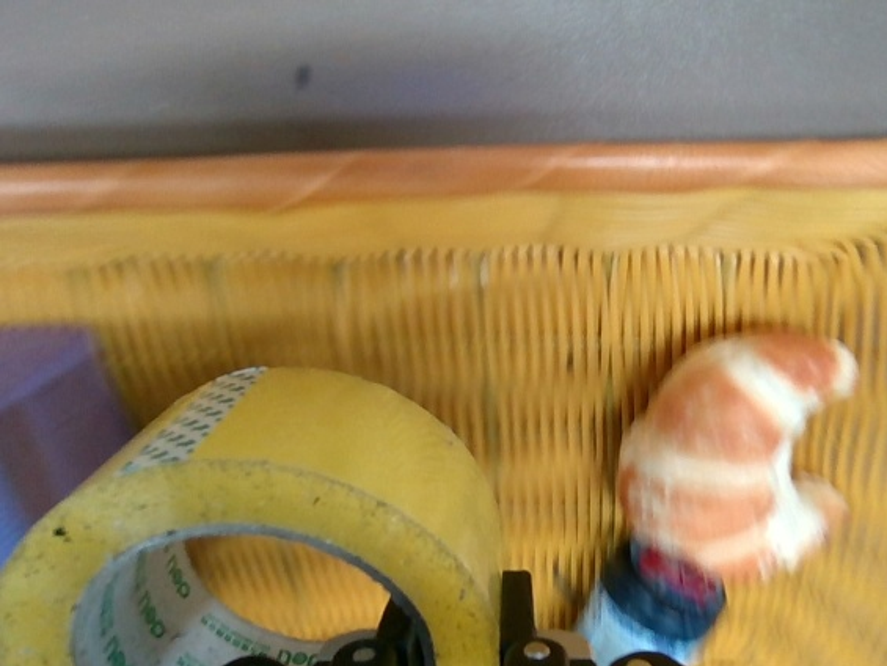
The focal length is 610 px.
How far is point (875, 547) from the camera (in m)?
0.227
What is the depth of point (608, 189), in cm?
13.1
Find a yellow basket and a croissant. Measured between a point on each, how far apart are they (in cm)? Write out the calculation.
Yellow basket: pixel (521, 289), depth: about 20.4 cm
Croissant: pixel (710, 494), depth: about 19.3 cm
Gap across the image: about 8.9 cm
Depth gap = 20.4 - 19.3 = 1.1 cm
Distance = sqrt(gap across the image^2 + depth gap^2) = sqrt(8.9^2 + 1.1^2) = 9.0 cm
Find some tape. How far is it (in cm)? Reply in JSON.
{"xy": [322, 459], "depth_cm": 12.1}
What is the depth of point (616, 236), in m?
0.176
